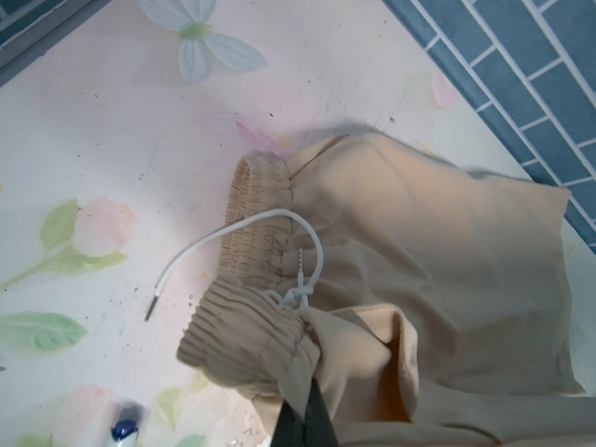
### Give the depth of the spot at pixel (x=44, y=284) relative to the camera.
approximately 18 cm

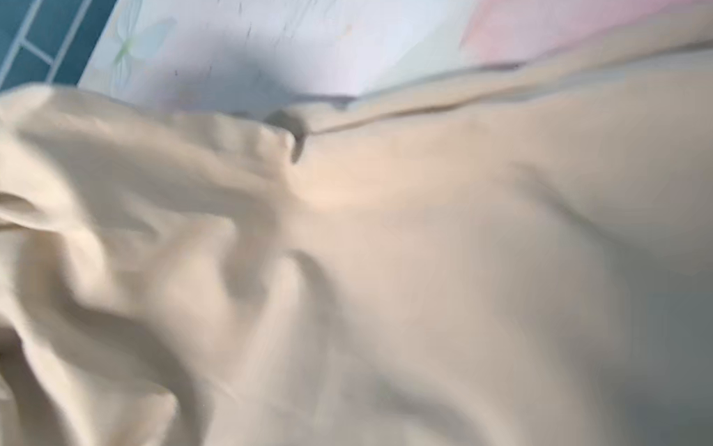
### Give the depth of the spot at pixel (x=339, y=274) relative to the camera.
approximately 22 cm

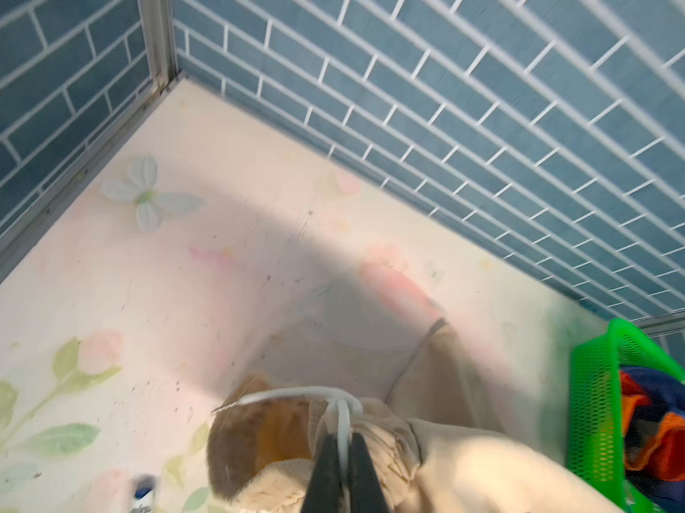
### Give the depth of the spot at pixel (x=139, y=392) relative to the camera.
approximately 30 cm

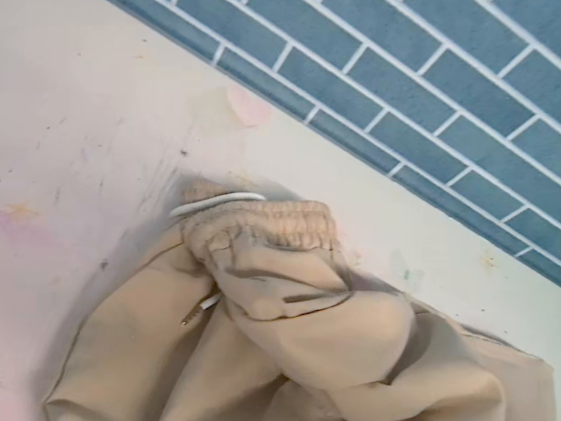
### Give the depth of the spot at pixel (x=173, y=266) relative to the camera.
approximately 33 cm

